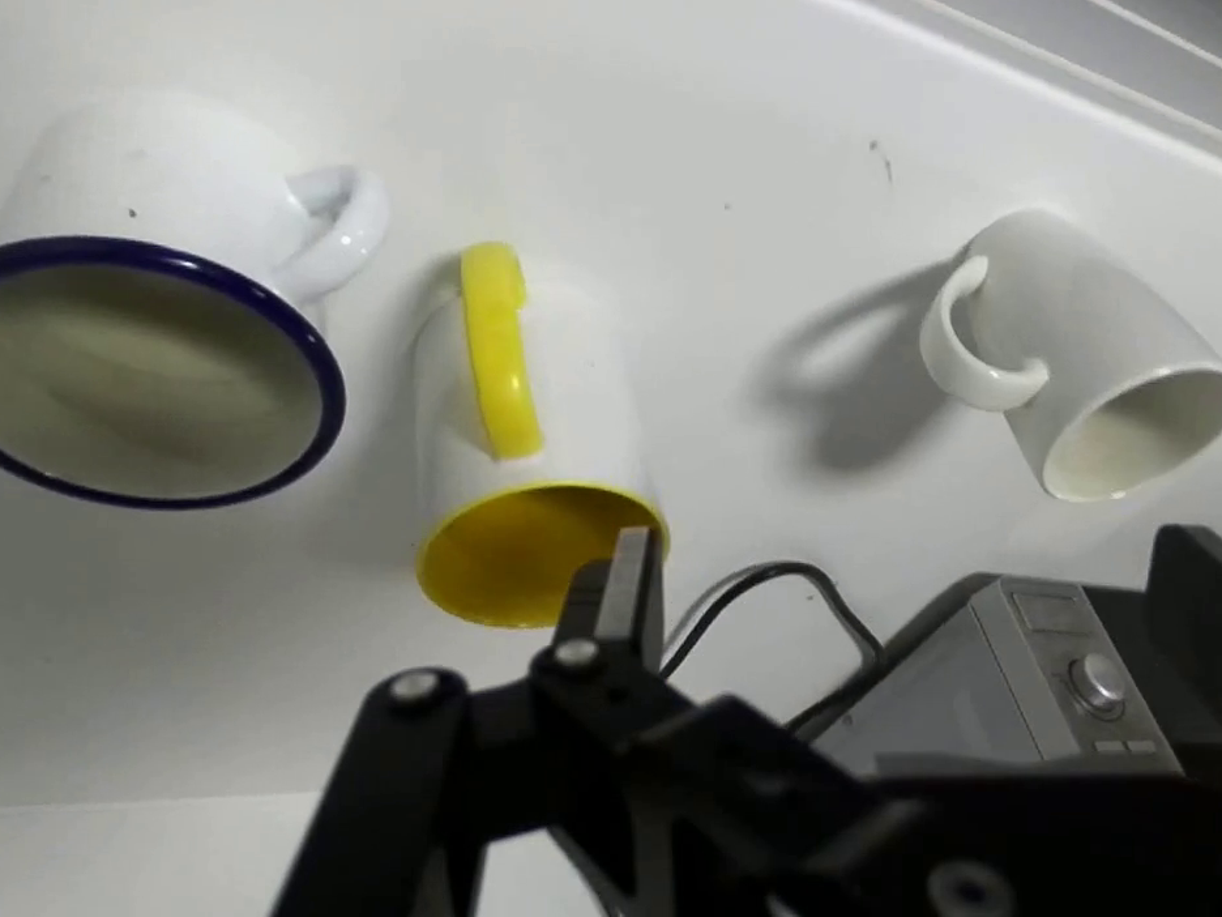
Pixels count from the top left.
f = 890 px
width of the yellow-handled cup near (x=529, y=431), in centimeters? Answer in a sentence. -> Width-wise, the yellow-handled cup near (x=529, y=431) comes in at 7cm.
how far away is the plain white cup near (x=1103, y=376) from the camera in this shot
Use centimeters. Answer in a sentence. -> Looking through the camera, the plain white cup near (x=1103, y=376) is about 28cm away.
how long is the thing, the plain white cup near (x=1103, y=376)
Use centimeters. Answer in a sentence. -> The span of the plain white cup near (x=1103, y=376) along its longest direction is 11cm.
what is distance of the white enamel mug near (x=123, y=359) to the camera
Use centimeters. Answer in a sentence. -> The distance between the lens and the white enamel mug near (x=123, y=359) is 27cm.
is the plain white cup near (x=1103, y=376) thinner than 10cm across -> yes
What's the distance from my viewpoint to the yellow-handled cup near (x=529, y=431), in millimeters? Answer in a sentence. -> The z-distance from the camera to the yellow-handled cup near (x=529, y=431) is 256mm.
